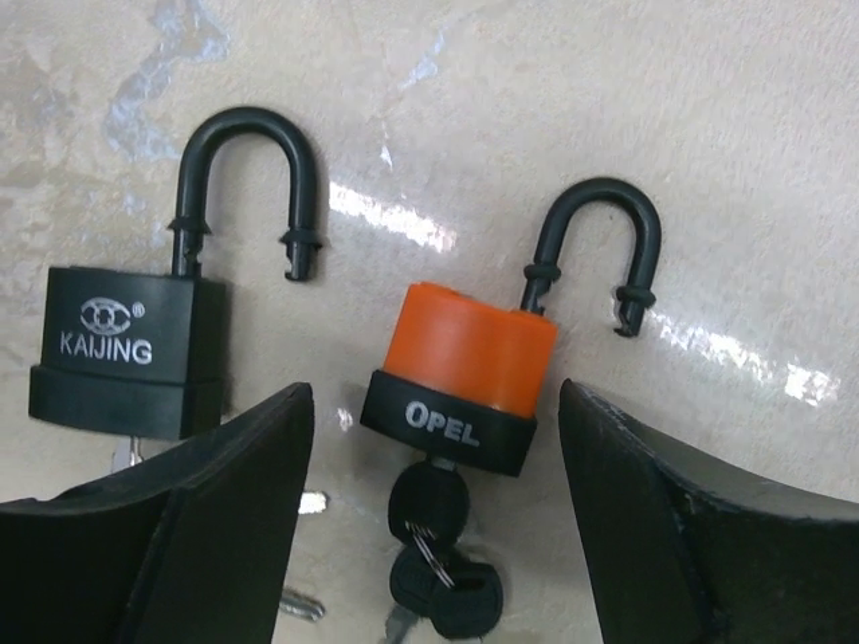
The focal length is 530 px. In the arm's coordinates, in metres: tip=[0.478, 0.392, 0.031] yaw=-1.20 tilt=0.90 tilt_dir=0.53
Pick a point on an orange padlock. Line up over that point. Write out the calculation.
Orange padlock: pixel (466, 369)
Where the gripper would land: (435, 393)
Gap right in the image ≈ 0.011 m
Gap up in the image ≈ 0.008 m
Image right, in the arm's axes = (cos(yaw), sin(yaw)) = (cos(-1.20), sin(-1.20)) = (0.362, -0.932)
Image up, in the arm's axes = (-sin(yaw), cos(yaw)) = (0.932, 0.362)
Move = gap right × image right + gap up × image up = 0.011 × (0.362, -0.932) + 0.008 × (0.932, 0.362) = (0.011, -0.007) m
Target = tip + move = (0.478, 0.392) + (0.011, -0.007) = (0.489, 0.385) m
Length of the move = √(0.011² + (-0.007)²) = 0.013 m
Already lined up (within 0.02 m)? 0.013 < 0.02, so yes
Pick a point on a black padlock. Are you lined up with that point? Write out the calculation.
Black padlock: pixel (128, 354)
Where the gripper would land: (435, 393)
Gap right in the image ≈ -0.087 m
Gap up in the image ≈ 0.011 m
Image right, in the arm's axes = (cos(yaw), sin(yaw)) = (cos(-1.20), sin(-1.20)) = (0.362, -0.932)
Image up, in the arm's axes = (-sin(yaw), cos(yaw)) = (0.932, 0.362)
Move = gap right × image right + gap up × image up = -0.087 × (0.362, -0.932) + 0.011 × (0.932, 0.362) = (-0.021, 0.085) m
Target = tip + move = (0.478, 0.392) + (-0.021, 0.085) = (0.457, 0.477) m
Length of the move = √((-0.021)² + 0.085²) = 0.088 m
Lined up (within 0.02 m)? 0.088 ≥ 0.02, so no
